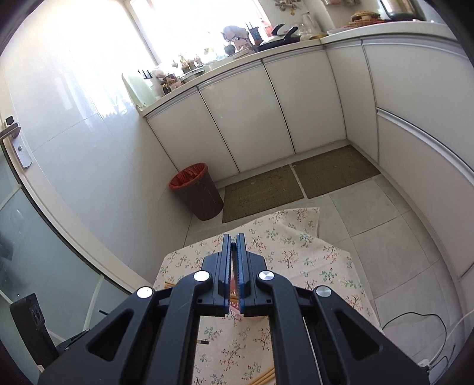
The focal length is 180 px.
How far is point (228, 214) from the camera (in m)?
1.12
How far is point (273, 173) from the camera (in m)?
1.25
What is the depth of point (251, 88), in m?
0.91
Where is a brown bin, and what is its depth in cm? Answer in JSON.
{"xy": [193, 185], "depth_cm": 100.0}
